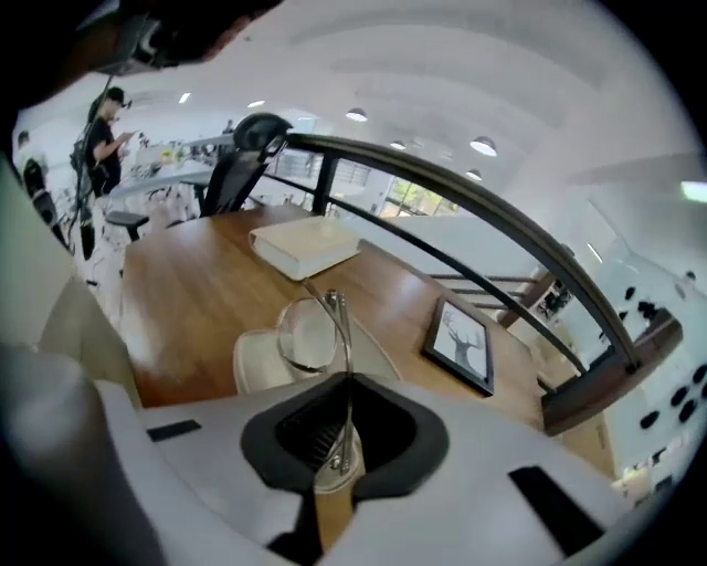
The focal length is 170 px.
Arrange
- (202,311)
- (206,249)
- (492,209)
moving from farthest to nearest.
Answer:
1. (492,209)
2. (206,249)
3. (202,311)

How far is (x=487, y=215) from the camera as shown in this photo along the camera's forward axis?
0.353m

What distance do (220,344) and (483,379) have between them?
1.312 feet

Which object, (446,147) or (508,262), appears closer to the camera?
(508,262)

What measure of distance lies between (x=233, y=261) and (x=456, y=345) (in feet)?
1.461

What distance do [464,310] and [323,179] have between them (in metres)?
0.675

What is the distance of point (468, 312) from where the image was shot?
380 mm

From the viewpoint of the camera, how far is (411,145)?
427.9 centimetres

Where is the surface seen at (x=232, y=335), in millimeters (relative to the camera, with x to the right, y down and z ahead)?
(-152, 59, 179)

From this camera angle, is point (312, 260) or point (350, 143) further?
point (350, 143)

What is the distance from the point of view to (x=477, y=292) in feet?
5.179

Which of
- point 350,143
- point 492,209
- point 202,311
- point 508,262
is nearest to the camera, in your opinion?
point 202,311

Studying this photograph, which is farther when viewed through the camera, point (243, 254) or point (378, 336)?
point (243, 254)

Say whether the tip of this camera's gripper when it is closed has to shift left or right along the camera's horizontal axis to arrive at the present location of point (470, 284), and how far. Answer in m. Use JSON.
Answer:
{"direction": "right", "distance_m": 1.270}

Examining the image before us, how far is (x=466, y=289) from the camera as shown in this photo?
163.6cm

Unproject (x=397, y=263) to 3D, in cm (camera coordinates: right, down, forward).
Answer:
(12.4, -7.1, 46.3)

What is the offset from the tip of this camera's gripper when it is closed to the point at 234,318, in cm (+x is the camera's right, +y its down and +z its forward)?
(-15.4, -1.2, 9.0)

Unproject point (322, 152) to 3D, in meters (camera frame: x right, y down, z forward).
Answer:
(-0.123, -0.530, 0.536)

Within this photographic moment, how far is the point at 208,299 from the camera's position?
20.2 centimetres

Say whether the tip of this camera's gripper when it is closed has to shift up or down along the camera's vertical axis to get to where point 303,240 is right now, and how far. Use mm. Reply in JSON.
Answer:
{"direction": "up", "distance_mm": 148}

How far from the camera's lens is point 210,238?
30.7cm

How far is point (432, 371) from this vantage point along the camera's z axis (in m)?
0.225

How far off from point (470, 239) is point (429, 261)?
19.69 inches

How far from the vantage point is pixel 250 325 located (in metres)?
0.198

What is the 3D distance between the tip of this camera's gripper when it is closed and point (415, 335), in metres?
0.205

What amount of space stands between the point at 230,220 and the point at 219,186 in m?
0.178

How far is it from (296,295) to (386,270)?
238 mm
